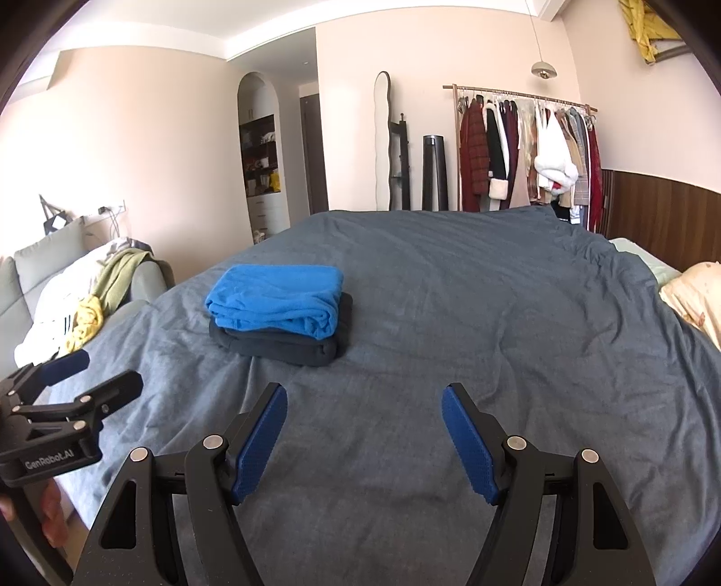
### Which of the surface at column 276, row 155 or the surface at column 268, row 249 is the shorter distance from the camera?
That would be the surface at column 268, row 249.

### I'd like the distance from the camera to the surface at column 485, row 521. I need it in m.
The surface at column 485, row 521 sits about 0.19 m away.

### What distance is the surface at column 328, row 101 from the camera at, in m?
The depth is 1.71 m.

### Check: the surface at column 351, row 95 nearer than 3 m to camera? True or false?
true

### Could you estimate how far the surface at column 273, row 163 is from the camera, in m?
Approximately 3.19 m.

### Give an estimate of the distance between the surface at column 273, row 163 and the surface at column 328, row 101. I need it in m.
It's about 1.77 m.

